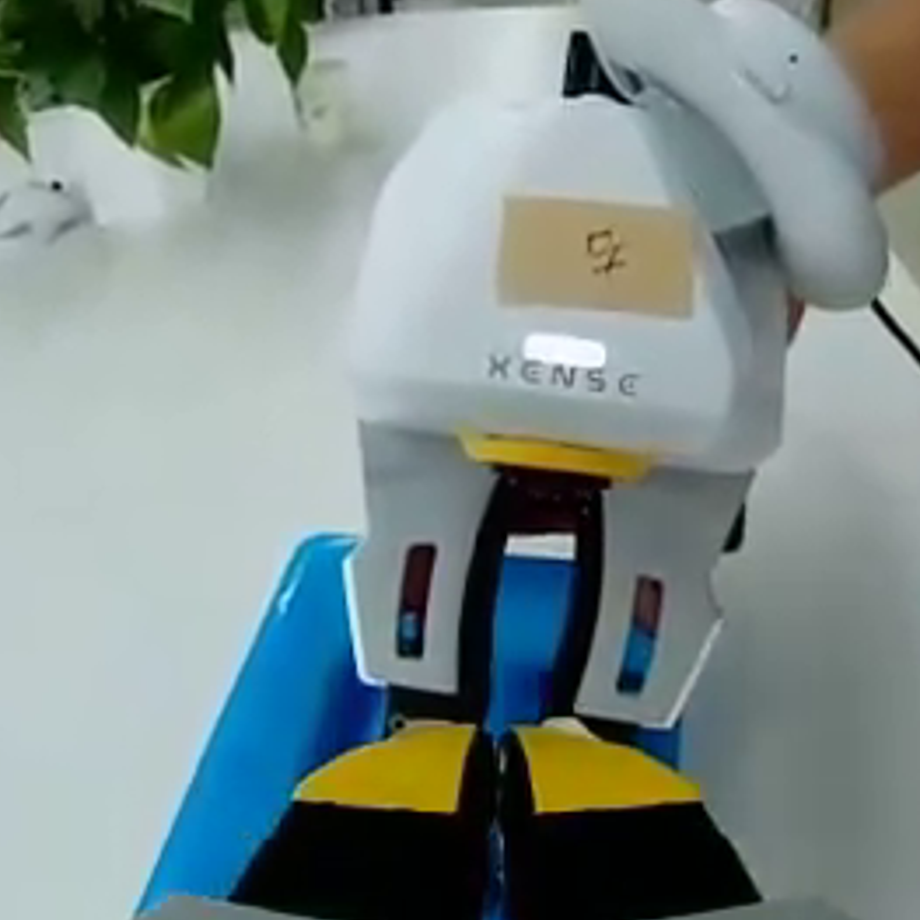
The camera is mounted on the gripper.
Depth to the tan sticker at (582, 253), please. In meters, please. Around 0.096 meters.
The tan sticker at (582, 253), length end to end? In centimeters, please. It's 2.6 centimeters long.
